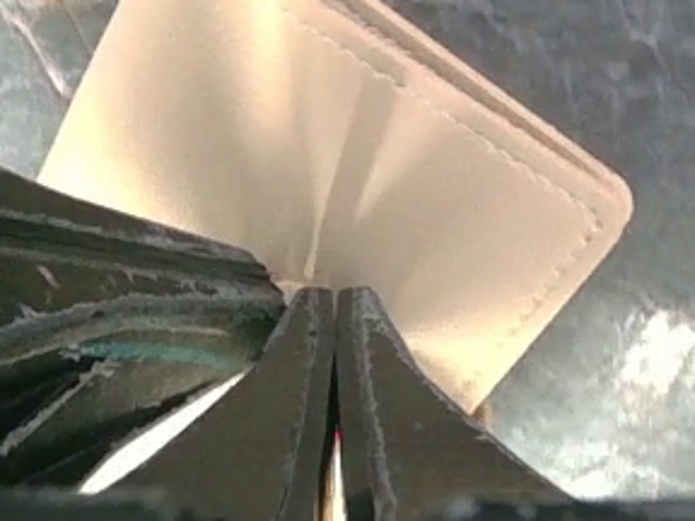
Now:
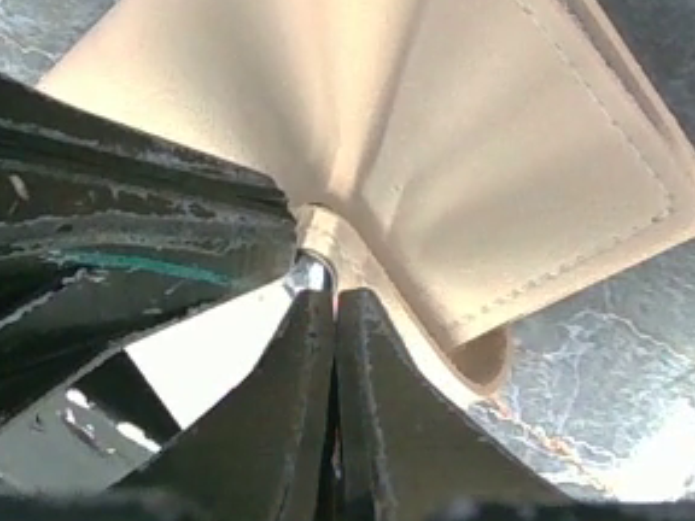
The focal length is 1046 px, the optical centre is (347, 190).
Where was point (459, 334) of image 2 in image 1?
hidden
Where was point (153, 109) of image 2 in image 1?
hidden
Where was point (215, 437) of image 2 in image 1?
on the gripper
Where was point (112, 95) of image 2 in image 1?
out of view
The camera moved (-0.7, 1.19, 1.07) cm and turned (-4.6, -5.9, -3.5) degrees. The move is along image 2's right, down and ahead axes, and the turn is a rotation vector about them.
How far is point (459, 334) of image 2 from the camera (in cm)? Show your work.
Same point in image 1: hidden, so can't triangulate
Depth ≈ 15.4 cm
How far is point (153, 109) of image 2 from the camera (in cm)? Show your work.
Same point in image 1: hidden, so can't triangulate
Depth ≈ 16.6 cm
